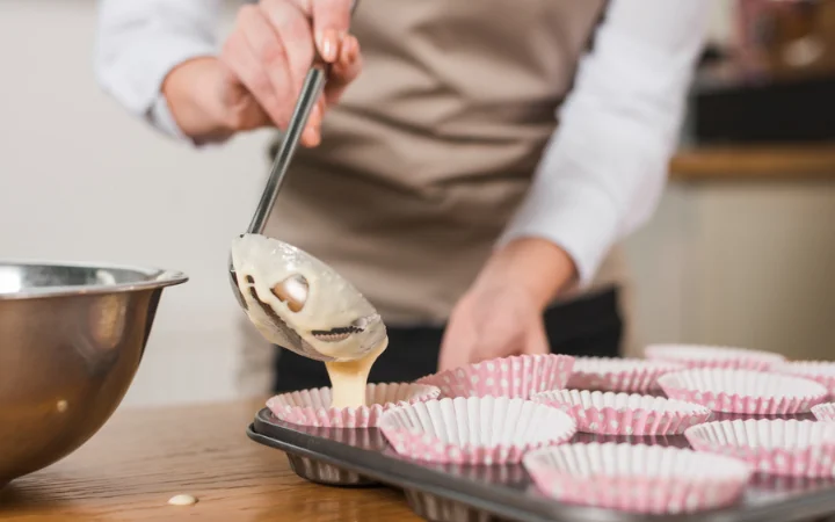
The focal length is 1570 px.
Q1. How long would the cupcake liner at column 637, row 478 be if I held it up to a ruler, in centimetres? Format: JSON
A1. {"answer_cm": 7.2}

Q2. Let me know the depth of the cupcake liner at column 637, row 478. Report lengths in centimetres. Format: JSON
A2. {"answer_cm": 50.3}

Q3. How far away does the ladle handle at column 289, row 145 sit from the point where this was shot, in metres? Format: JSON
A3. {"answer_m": 0.665}

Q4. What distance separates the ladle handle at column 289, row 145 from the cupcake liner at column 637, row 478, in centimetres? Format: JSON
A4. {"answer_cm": 23.6}

